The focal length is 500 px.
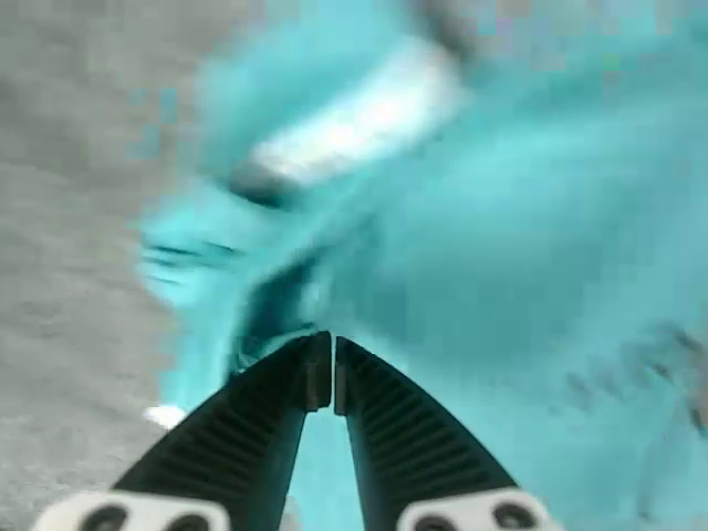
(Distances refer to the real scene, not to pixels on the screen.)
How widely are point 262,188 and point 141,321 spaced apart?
0.066 meters

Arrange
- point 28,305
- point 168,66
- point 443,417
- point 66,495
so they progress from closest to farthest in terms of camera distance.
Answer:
point 443,417 → point 168,66 → point 28,305 → point 66,495

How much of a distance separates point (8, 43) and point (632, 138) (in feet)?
0.503

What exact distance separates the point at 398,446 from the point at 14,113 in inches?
5.03

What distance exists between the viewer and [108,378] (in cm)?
17.7

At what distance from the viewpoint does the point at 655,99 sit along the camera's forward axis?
0.393ft

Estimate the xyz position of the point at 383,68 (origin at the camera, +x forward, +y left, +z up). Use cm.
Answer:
(12.0, -0.4, 4.8)

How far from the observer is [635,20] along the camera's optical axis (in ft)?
0.368

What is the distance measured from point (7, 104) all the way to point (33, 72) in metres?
0.013

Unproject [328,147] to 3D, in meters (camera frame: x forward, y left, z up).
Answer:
(0.131, 0.010, 0.031)

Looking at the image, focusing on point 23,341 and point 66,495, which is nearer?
point 23,341

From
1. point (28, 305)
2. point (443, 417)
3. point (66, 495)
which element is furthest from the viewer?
point (66, 495)

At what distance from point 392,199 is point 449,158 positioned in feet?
0.058

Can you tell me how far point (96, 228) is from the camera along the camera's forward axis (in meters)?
0.146

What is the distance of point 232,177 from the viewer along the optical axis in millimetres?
136

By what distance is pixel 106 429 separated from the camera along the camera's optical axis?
0.191 meters

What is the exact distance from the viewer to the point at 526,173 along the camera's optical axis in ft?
0.408

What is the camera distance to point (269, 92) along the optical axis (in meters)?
0.124

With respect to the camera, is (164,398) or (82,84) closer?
(82,84)

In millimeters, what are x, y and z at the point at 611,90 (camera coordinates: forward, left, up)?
(118, -58, 42)

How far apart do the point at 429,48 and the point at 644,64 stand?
0.050m

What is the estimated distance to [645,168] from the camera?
0.123 m

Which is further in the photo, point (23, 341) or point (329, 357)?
point (23, 341)
